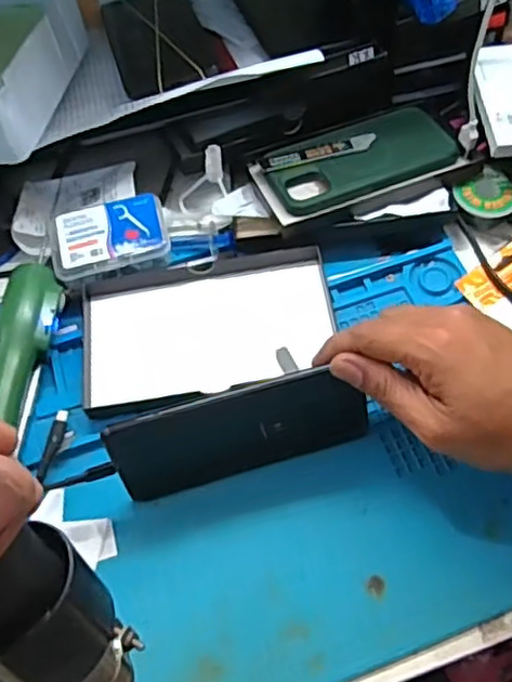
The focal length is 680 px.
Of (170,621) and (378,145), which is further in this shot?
(378,145)

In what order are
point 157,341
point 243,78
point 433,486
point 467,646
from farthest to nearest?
point 157,341
point 243,78
point 433,486
point 467,646

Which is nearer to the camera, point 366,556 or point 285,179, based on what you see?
point 366,556

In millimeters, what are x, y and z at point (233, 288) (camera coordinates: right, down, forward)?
(-26, -64, 825)

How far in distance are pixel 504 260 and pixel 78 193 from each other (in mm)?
345

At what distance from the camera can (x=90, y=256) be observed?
50.1 centimetres

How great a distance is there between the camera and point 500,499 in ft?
1.403

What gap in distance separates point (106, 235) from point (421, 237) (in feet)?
0.804

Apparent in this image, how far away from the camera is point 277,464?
459 millimetres

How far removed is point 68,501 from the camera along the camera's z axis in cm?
45.3

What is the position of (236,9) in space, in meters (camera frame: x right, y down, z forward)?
(-0.017, -0.301, 0.603)

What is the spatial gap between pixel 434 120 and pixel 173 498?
1.192 ft

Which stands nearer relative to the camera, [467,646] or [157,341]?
[467,646]

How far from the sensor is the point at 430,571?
1.355 ft

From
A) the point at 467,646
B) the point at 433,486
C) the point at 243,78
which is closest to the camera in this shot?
the point at 467,646

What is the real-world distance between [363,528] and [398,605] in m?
0.048

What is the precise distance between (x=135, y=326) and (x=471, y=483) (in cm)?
47.4

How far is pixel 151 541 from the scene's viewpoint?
0.441 meters

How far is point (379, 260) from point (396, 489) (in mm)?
176

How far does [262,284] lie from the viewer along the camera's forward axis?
816mm

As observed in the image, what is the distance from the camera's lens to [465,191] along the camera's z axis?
1.723ft

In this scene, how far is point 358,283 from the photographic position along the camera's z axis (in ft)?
1.688

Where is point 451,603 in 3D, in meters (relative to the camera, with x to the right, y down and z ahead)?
(0.115, 0.153, 0.404)
